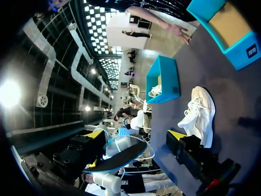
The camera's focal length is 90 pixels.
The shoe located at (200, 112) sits 25.0 cm from the camera.
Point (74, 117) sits 511.8 cm from the camera.
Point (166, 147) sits 60.1 cm from the camera.
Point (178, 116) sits 51.0 cm from the camera.
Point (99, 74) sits 715.0 cm from the camera.
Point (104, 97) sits 736.2 cm from the camera.
